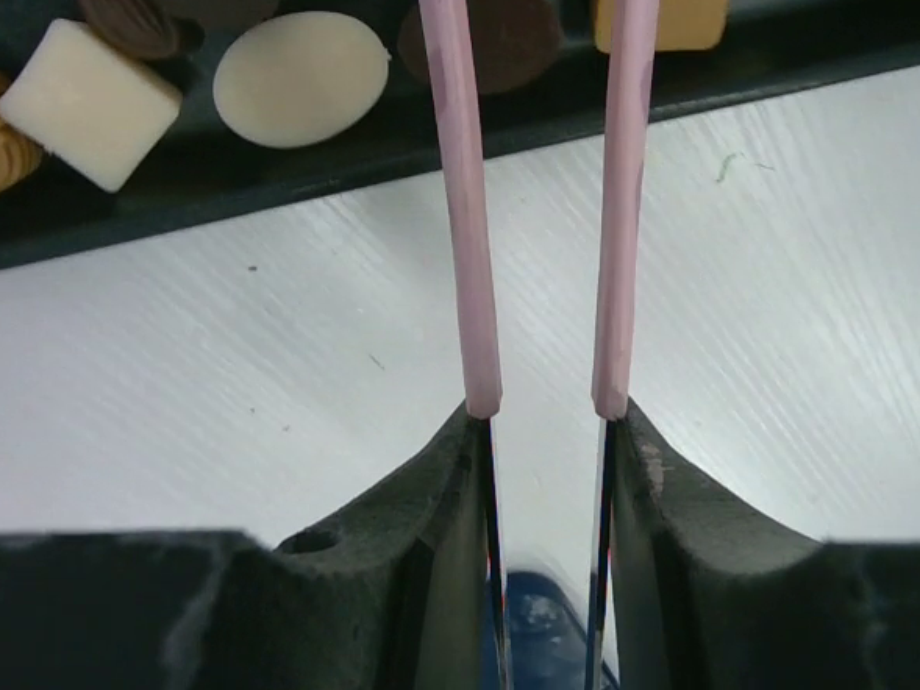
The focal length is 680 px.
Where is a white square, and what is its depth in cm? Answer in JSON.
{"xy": [86, 99], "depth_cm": 14.4}
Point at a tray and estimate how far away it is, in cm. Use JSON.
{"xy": [831, 24], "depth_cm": 17.7}
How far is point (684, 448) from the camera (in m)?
0.26
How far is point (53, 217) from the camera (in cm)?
15.5
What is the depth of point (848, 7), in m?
0.18
